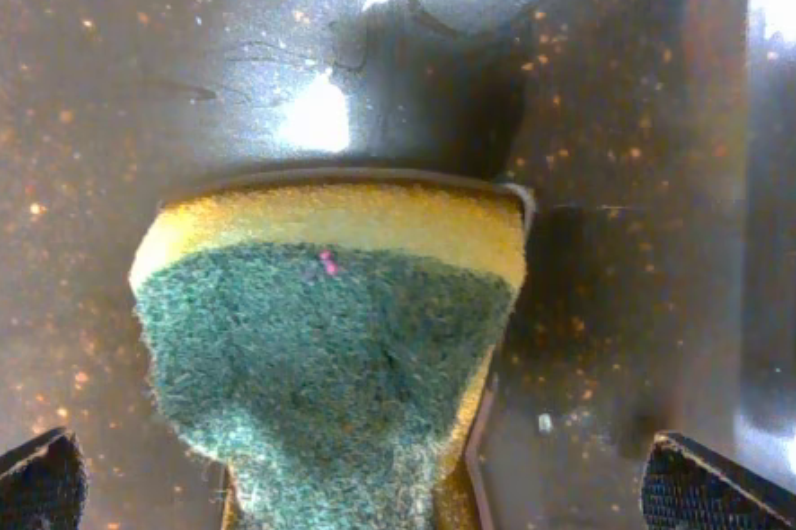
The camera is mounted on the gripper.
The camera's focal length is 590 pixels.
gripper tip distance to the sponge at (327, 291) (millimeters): 31
